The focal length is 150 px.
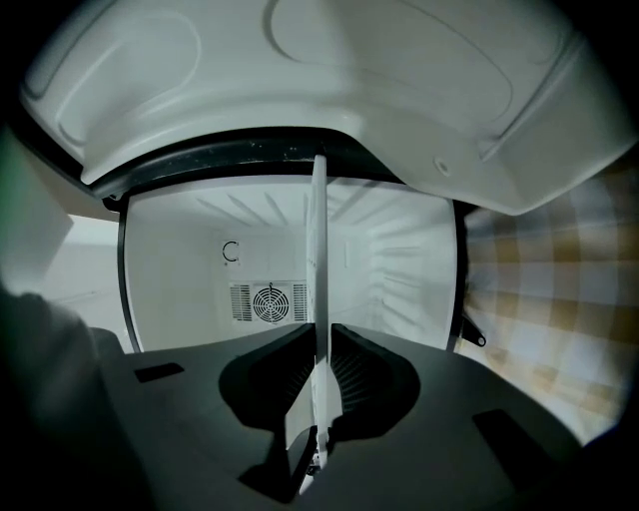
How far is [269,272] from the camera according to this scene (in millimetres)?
264

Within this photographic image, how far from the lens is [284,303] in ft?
0.871

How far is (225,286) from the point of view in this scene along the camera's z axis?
0.851ft

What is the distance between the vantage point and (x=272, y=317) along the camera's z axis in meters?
0.263

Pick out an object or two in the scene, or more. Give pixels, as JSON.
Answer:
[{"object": "back-wall fan vent", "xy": [269, 301]}]

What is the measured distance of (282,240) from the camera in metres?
0.265

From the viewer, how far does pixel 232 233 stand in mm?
259

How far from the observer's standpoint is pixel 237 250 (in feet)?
0.854

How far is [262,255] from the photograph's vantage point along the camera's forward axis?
0.263m
